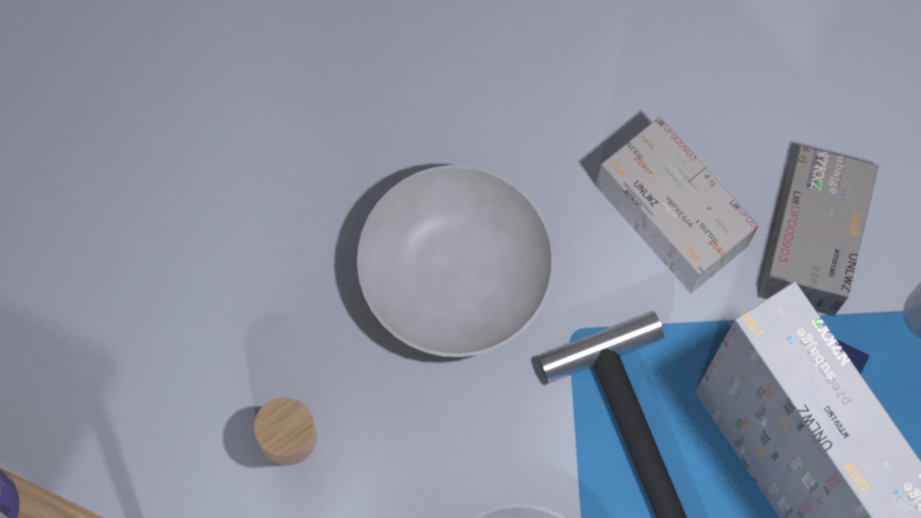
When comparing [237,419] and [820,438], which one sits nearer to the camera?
[820,438]

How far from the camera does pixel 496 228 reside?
2109mm

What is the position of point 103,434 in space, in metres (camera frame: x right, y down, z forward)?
(-0.313, 0.154, 2.070)

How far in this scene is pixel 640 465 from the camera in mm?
2044

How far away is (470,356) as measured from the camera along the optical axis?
6.854 feet

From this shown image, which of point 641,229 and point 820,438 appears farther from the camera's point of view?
point 641,229

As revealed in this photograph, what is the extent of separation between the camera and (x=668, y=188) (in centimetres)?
205.2

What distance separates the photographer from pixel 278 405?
79.79 inches

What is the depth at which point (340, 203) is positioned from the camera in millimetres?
2122

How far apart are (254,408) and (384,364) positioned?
0.396 ft

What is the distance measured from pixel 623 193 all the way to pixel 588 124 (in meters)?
0.106

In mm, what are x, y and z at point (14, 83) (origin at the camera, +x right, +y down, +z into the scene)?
(-405, -160, 2147)

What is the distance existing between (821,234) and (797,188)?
46 millimetres

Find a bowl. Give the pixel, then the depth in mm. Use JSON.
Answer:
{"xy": [455, 260], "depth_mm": 2106}

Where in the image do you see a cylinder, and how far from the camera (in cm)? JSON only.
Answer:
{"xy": [286, 431], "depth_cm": 202.1}

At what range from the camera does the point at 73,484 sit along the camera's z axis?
6.757 ft

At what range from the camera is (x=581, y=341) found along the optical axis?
206.9 centimetres

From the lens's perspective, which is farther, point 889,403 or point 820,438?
point 889,403

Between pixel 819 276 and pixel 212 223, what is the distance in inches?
21.24
